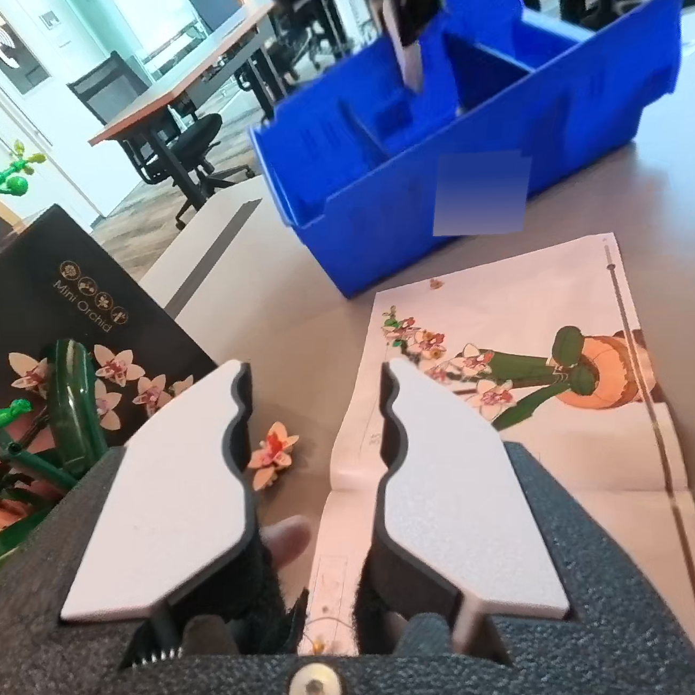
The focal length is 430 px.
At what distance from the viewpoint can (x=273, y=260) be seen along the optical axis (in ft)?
1.766

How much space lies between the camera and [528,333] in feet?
0.957

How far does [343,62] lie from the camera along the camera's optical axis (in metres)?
0.458

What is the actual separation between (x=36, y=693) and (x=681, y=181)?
1.368 feet

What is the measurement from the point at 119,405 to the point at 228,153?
4.151 m

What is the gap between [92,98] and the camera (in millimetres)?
2703

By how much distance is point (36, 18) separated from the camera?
4.339m

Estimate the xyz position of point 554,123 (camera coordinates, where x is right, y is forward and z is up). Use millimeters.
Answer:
(144, 340, 156)

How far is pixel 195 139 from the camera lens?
2.752 meters

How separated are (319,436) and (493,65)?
1.124ft

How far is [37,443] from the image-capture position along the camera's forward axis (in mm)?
246

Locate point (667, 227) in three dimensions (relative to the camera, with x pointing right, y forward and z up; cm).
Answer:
(20.3, 30.5, 7.4)

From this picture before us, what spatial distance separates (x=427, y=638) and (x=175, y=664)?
0.033m

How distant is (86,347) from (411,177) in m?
0.257

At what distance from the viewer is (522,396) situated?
0.259 m

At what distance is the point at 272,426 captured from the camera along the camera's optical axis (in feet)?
1.092

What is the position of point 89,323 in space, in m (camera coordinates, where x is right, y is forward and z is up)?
(-0.174, 0.278, 0.014)
